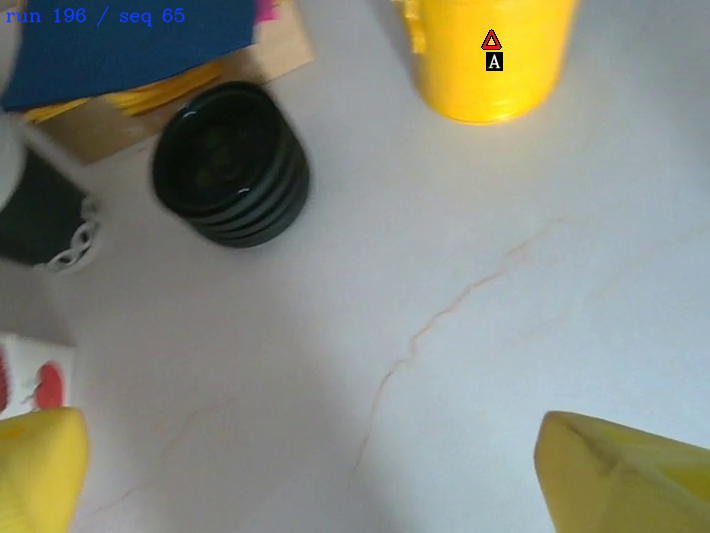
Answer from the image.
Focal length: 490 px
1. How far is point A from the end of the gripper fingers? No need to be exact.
0.23 metres
